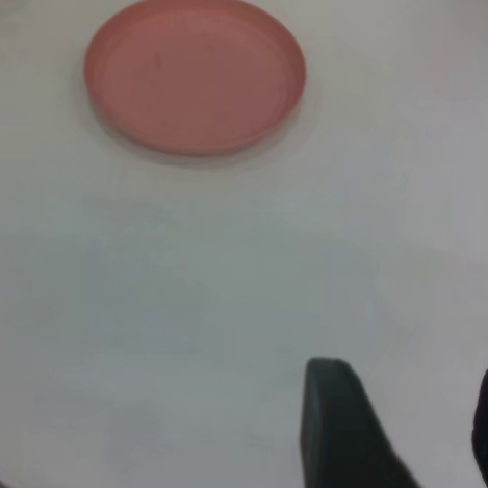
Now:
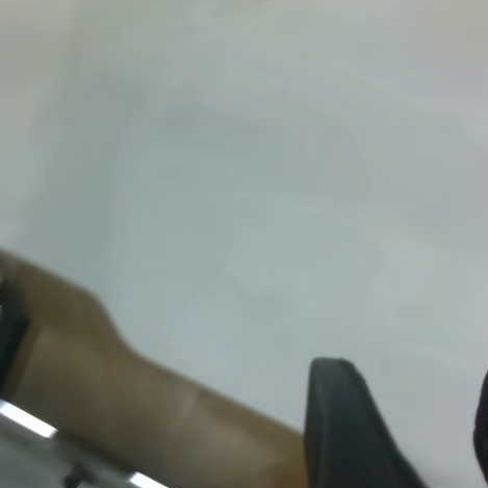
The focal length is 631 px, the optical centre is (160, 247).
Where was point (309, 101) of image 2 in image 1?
[142, 232]
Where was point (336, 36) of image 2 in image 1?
[155, 180]
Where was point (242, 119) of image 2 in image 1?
[87, 253]
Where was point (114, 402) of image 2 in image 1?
out of view
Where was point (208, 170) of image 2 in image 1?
[62, 300]
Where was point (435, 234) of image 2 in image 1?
[266, 325]
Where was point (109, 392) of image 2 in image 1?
out of view
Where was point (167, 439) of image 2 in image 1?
out of view
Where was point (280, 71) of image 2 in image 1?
[114, 211]
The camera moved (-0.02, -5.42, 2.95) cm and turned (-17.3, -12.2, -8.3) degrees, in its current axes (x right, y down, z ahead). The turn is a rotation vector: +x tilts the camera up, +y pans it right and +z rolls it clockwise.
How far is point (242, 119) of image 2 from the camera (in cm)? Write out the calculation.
Same point in image 1: (87, 253)
Lens distortion: small
Without the rotation = (87, 253) rotated by (17.3, 12.2, 8.3) degrees = (236, 56)
Parallax in y = 56 - 119 = -63 px
Pixels from centre = 56 - 247 = -191 px
Depth = (focal length × move down - pixels from centre × move ahead) / parallax = (631 × (-5.42) - (-191) × 2.95) / (-63) = (-3420.02 - (-563.45)) / (-63) = -2856.57 / (-63) = 45.3 cm
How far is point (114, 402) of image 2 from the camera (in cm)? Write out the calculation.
Same point in image 1: out of view, so can't triangulate
Estimated depth ≈ 133.9 cm
